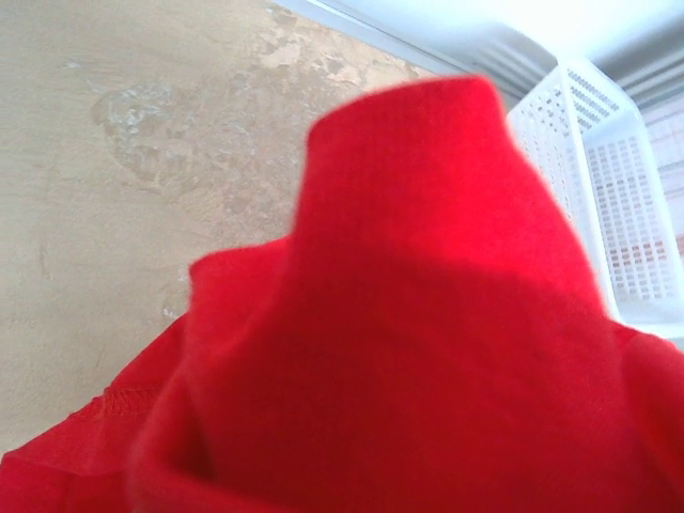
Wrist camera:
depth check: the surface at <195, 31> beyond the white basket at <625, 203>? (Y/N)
N
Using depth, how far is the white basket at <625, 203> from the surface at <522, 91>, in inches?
9.4 in
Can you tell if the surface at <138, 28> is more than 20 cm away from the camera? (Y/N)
Y
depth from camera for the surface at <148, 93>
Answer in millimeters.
288 mm
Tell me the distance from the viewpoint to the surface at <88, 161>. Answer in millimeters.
256 mm
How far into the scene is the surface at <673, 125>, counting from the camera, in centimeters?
61.5 cm
